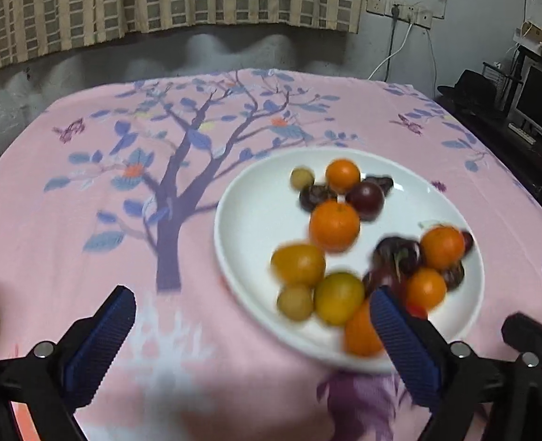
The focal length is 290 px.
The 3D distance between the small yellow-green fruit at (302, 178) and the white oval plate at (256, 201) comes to 2.2 inches.
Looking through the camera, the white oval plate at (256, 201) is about 11.1 inches away.
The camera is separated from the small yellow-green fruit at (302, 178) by 11.8 inches.
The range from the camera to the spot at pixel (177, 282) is 8.9 inches.
